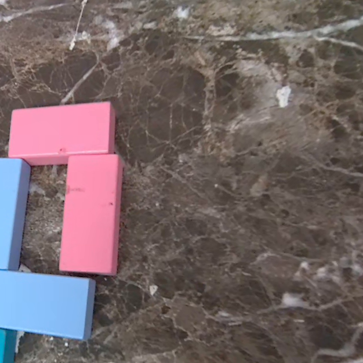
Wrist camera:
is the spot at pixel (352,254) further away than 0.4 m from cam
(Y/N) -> N
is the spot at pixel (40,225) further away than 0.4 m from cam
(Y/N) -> N
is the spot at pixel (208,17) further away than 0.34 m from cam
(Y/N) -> N
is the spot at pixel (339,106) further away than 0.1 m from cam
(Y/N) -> Y
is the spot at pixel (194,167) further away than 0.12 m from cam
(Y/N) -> Y
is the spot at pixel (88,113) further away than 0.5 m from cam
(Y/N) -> N
